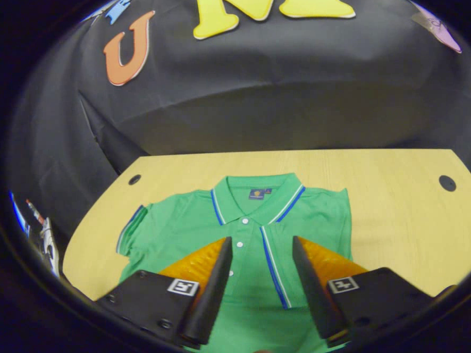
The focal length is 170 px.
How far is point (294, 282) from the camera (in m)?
0.16
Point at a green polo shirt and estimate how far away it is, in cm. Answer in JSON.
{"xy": [260, 210], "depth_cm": 27.0}
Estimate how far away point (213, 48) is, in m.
0.27
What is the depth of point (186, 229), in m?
0.26
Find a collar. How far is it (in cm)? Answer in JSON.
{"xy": [286, 184], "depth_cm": 31.2}
